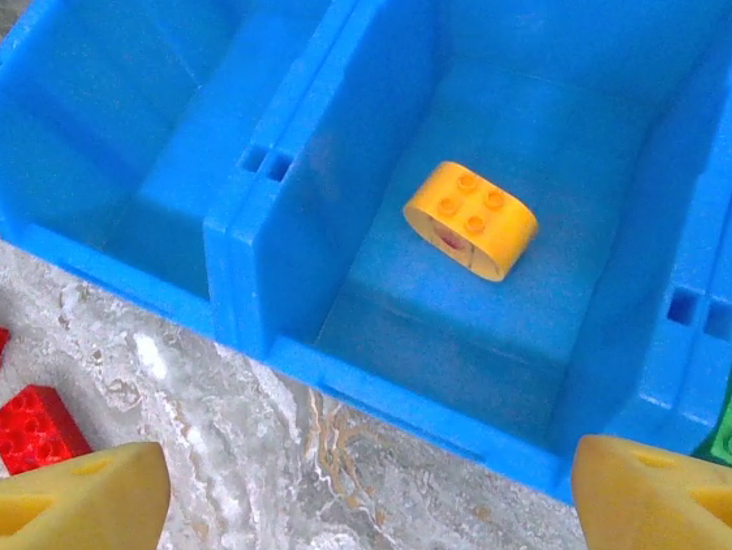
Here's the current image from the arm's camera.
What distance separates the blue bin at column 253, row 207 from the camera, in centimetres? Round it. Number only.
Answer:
18
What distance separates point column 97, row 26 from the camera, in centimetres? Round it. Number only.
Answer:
26
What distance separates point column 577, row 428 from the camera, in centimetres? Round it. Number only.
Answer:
19
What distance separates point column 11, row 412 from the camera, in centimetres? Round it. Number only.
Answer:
27
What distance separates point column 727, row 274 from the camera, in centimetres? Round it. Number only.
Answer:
15
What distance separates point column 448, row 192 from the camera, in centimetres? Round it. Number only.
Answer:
25
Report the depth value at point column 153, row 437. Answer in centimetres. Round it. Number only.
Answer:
28
